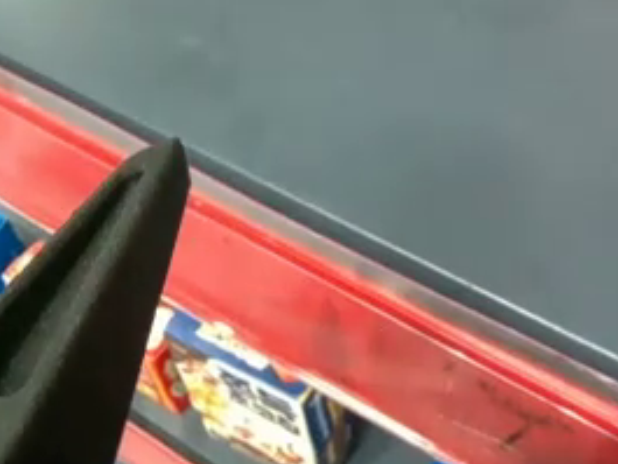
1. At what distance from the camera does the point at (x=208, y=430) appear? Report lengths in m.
Approx. 0.563 m.
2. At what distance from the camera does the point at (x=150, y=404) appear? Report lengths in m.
Approx. 0.591 m.
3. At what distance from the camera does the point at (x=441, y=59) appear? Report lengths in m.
Approx. 0.231 m.
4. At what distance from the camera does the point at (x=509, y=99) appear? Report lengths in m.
Approx. 0.217 m.
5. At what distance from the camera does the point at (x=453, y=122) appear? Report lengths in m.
Approx. 0.213 m.
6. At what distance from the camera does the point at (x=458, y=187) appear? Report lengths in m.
Approx. 0.198 m.
